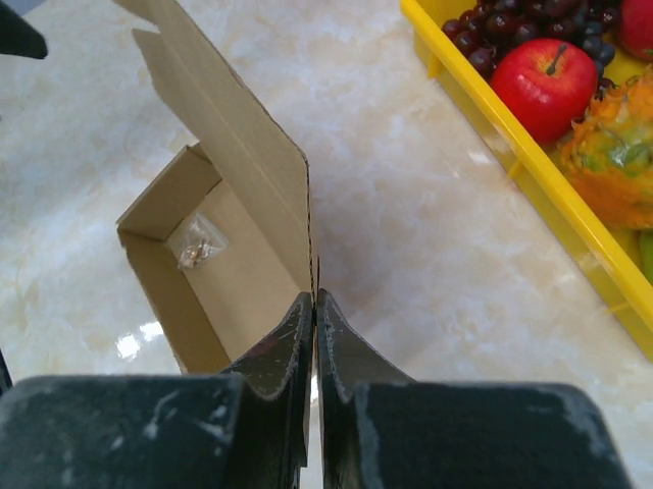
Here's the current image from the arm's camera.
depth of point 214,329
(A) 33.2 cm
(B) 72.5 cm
(A)
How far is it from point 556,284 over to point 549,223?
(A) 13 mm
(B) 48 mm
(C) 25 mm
(B)
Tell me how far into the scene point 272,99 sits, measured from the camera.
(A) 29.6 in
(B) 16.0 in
(B)
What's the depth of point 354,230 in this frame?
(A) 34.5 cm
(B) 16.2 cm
(A)
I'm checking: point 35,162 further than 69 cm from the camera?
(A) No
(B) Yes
(A)
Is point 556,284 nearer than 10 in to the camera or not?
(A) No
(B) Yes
(A)
